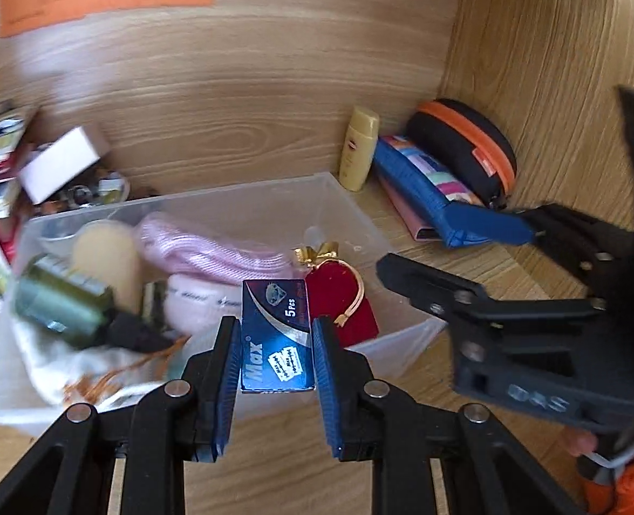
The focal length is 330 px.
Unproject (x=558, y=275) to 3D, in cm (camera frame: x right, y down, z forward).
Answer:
(29.1, 2.5, 32.0)

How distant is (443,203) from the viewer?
1.035ft

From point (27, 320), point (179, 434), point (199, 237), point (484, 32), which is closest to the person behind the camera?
point (179, 434)

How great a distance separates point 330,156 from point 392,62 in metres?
0.150

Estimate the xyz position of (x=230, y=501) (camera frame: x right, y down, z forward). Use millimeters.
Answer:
(-46, 145, 152)

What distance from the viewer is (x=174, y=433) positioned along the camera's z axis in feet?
0.201

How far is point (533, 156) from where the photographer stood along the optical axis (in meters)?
0.313

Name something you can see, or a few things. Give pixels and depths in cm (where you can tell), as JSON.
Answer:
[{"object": "clear plastic bin", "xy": [333, 189]}, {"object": "little blue razor blade box", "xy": [276, 335], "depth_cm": 11.7}]

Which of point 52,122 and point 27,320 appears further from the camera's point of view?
point 52,122

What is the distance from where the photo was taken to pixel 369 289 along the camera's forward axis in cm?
25.3

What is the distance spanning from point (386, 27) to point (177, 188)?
1.022ft

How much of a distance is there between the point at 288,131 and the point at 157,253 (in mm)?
240

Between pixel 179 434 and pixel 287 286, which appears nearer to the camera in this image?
pixel 179 434

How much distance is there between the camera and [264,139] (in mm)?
355

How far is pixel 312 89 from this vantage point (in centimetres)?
33.9

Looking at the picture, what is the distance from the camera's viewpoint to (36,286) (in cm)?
12.3

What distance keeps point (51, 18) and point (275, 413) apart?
36.8cm

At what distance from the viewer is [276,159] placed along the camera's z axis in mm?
379
